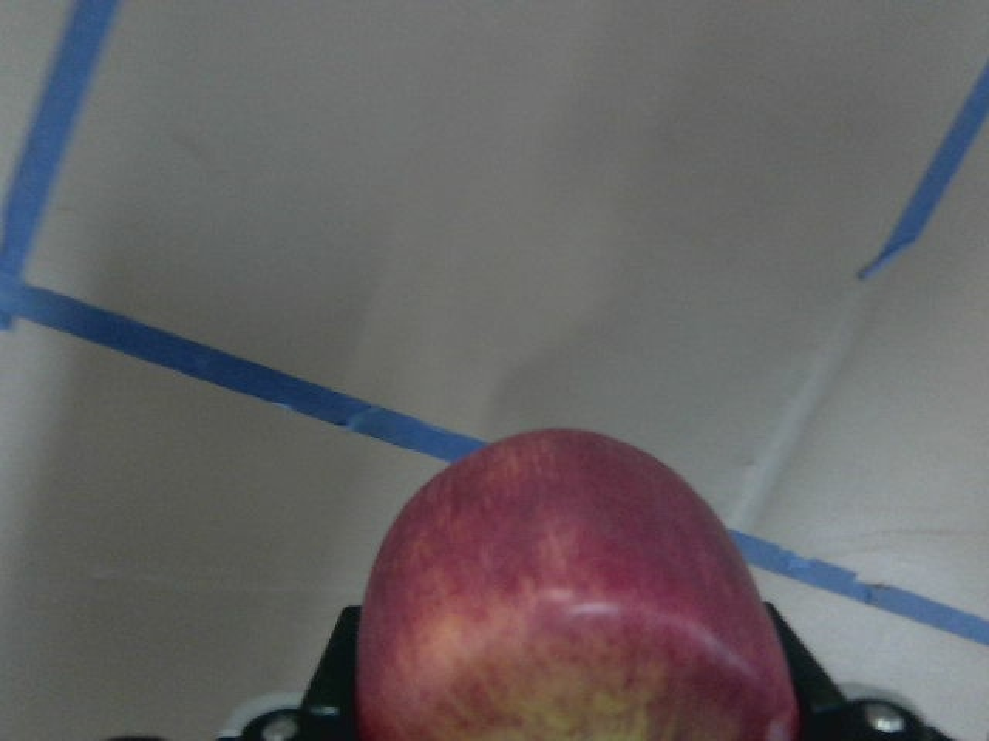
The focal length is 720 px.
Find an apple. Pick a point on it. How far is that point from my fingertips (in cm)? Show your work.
Where the fingertips would meet: at (554, 630), depth ≈ 16.0 cm
Apple: at (561, 595), depth ≈ 12.2 cm
Ahead = object depth - fingertip depth = 12.2 - 16.0 = -3.8 cm
Right of the fingertips ≈ -0.2 cm
Down from the fingertips ≈ -2.0 cm
Straight-line distance = √(ahead² + right² + down²) = √((-3.8)² + (-0.2)² + (-2.0)²) = 4.3 cm
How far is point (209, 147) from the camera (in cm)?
19.3
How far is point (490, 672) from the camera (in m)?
0.121
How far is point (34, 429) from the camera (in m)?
0.204
